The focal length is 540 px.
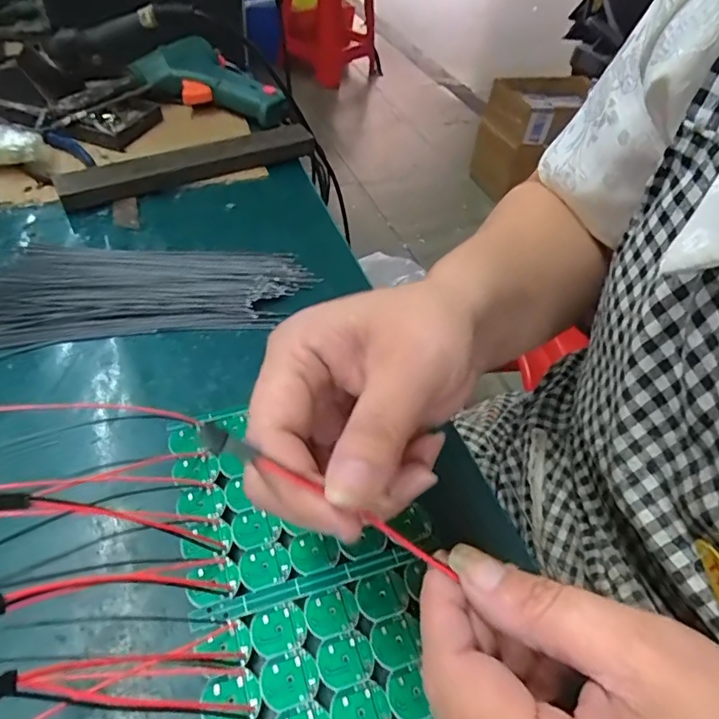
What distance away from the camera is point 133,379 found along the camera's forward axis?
0.308 m

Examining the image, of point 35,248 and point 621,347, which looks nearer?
point 621,347

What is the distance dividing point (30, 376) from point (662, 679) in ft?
1.057

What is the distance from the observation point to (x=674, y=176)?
22.4cm

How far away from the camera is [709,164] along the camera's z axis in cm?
20.2

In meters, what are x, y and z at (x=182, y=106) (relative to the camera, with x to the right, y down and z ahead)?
(-0.172, -0.245, 0.523)

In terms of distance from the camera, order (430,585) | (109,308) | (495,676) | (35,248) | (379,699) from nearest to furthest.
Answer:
(495,676)
(430,585)
(379,699)
(109,308)
(35,248)

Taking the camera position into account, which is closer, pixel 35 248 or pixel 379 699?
pixel 379 699

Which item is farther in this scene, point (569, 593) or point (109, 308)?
point (109, 308)

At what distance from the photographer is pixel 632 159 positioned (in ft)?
0.893

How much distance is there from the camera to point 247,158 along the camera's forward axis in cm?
45.9

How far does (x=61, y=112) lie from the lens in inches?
18.51

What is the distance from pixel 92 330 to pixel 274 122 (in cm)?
29.3

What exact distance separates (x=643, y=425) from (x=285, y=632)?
0.559ft

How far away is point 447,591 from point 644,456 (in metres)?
0.118

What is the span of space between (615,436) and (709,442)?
4.2 cm

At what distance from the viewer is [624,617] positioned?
0.148 metres

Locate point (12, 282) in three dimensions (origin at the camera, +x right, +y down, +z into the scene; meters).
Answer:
(-0.221, -0.049, 0.343)

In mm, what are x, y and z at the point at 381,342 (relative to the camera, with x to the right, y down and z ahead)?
(8, -6, 189)

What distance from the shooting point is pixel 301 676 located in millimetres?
204

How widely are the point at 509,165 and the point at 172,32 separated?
1.433 m

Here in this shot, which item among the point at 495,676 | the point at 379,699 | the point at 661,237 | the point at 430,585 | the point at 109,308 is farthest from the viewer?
the point at 109,308

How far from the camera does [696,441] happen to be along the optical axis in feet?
0.671
